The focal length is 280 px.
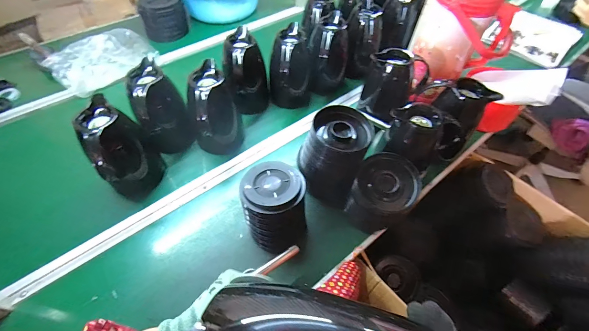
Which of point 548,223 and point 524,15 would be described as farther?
point 524,15

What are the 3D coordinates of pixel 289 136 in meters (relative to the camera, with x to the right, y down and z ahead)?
(-0.013, -0.081, 0.782)

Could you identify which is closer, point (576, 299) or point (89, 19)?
point (576, 299)

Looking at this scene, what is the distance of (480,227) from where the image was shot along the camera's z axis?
73.4 cm

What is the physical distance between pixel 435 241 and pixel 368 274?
27.8 centimetres

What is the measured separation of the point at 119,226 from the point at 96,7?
1.356m

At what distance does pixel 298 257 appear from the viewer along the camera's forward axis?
1.932 ft

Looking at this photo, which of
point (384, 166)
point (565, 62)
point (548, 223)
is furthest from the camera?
point (565, 62)

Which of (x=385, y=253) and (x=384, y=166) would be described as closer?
(x=384, y=166)

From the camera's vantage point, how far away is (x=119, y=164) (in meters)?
0.634

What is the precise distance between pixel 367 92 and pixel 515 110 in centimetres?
41.1

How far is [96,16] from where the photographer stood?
1.404 metres

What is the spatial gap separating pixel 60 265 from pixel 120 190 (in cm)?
18.2

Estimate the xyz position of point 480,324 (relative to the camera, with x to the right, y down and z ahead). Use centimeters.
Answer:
(46.8, 39.9, 69.7)

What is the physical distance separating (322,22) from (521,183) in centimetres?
71.1

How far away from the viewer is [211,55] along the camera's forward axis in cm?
106.1

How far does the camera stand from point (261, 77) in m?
0.802

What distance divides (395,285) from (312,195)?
0.325m

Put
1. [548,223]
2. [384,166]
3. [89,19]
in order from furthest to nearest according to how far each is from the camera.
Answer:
[89,19]
[548,223]
[384,166]

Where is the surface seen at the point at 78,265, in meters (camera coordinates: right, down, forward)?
(-0.441, 0.204, 0.567)

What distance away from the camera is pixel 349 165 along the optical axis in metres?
0.574

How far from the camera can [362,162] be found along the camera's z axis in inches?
22.24

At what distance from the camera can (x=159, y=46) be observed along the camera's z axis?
1.057 metres
